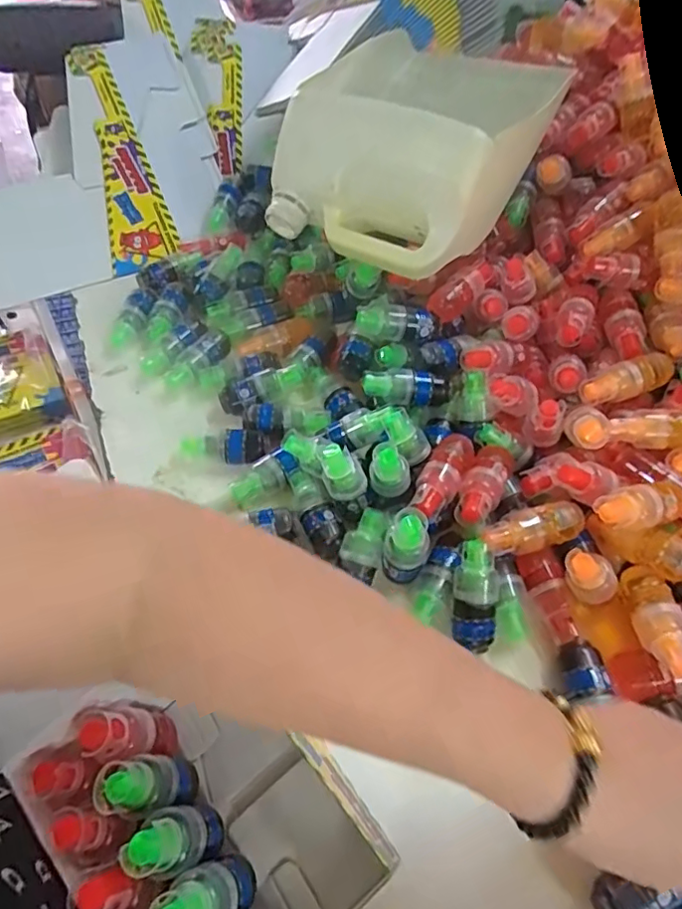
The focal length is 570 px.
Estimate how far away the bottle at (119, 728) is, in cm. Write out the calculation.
Edges: (73, 736), (175, 726)
Real span: about 6.0 cm
Span in the image = sqrt((175 - 73)^2 + (736 - 726)^2) = 102 px
Distance from the camera = focal length * real span / span in the image = 570 * 6.0 / 102 = 33.5 cm
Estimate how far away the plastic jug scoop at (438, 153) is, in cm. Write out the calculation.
Edges: (286, 107), (518, 183)
Real span: about 23.3 cm
Span in the image = sqrt((518 - 286)^2 + (183 - 107)^2) = 244 px
Distance from the camera = focal length * real span / span in the image = 570 * 23.3 / 244 = 54.4 cm
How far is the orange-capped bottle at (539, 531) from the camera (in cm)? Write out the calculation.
Edges: (484, 543), (584, 514)
Real span: about 7.8 cm
Span in the image = sqrt((584 - 484)^2 + (543 - 514)^2) = 104 px
Distance from the camera = focal length * real span / span in the image = 570 * 7.8 / 104 = 42.8 cm
